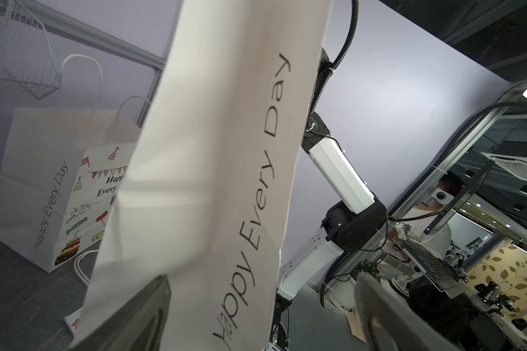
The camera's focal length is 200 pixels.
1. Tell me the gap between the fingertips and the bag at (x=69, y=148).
About 42 cm from the bag at (x=69, y=148).
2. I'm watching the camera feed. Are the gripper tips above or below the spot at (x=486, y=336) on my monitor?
The gripper tips appear above the spot at (x=486, y=336) in the 2D image.
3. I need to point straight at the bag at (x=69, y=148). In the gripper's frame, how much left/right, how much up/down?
You'd move 33 cm left and 3 cm down.
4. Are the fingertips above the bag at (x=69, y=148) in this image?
No.
